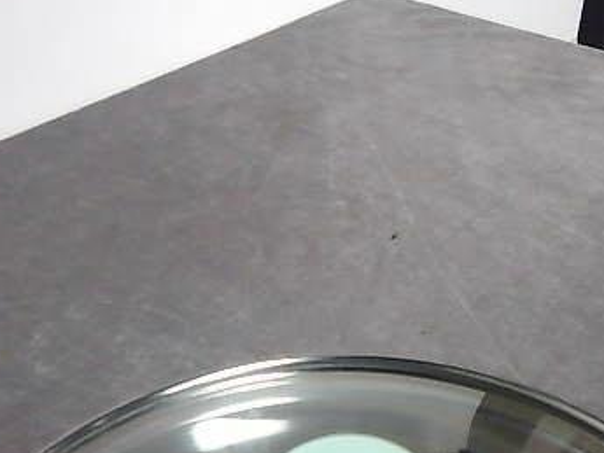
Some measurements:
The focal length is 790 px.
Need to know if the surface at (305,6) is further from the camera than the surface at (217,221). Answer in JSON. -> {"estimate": true}
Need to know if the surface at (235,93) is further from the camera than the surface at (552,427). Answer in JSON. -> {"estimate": true}
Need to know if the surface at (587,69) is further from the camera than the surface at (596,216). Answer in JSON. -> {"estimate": true}
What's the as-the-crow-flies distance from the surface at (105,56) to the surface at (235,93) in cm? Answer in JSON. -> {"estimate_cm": 10.2}
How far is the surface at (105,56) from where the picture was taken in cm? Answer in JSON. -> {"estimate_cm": 64.3}
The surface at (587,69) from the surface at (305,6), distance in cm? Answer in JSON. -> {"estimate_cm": 27.6}
